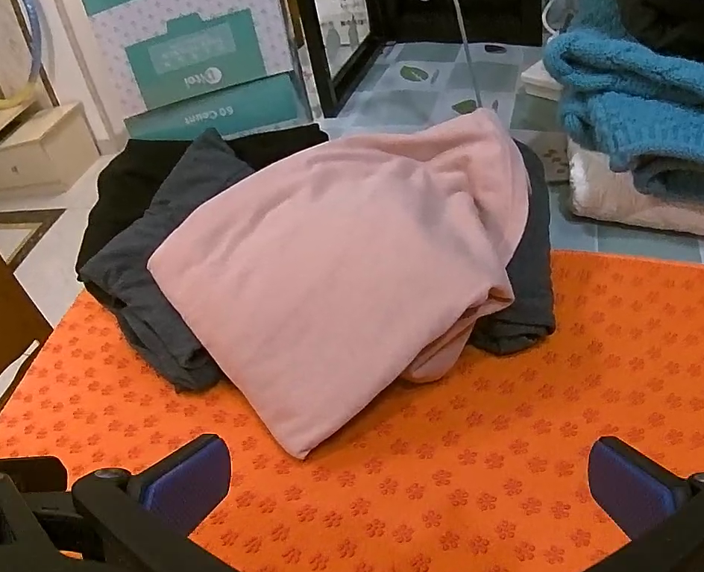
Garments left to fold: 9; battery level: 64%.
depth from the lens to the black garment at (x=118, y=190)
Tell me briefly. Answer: That's 50.1 cm.
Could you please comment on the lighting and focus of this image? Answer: Evenly lit indoors, reasonably clear focus.
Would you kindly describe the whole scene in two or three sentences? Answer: A pile of folded clothes, with a pink piece on top of dark grey and black ones, rests on an orange mat with a small flower pattern. Behind it are a teal and white box and a checked surface with leaf designs, while fluffy blue fabric is stacked at the right. The dark fingers of a gripper reach in from the lower left and lower right.
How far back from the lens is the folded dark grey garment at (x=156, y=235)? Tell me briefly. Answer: Around 44.0 cm.
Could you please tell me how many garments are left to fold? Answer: There are 9 garments left to fold.
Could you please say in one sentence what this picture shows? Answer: A folded pink garment lies on top of dark grey and black clothes on an orange patterned mat, with two gripper fingers in the foreground.
